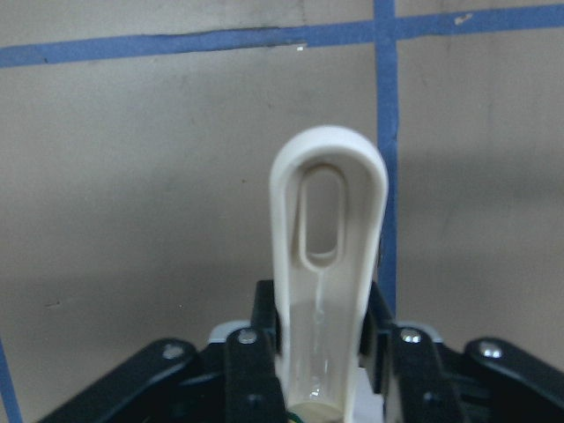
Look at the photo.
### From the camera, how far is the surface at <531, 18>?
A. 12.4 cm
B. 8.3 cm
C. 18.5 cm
C

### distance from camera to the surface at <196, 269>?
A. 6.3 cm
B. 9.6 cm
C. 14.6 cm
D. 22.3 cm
D

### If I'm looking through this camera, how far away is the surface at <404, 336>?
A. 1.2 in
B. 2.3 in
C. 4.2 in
C

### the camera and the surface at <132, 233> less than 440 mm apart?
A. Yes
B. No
A

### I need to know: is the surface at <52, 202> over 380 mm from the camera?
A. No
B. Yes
A

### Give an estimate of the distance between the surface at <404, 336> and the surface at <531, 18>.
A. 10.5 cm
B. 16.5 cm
B

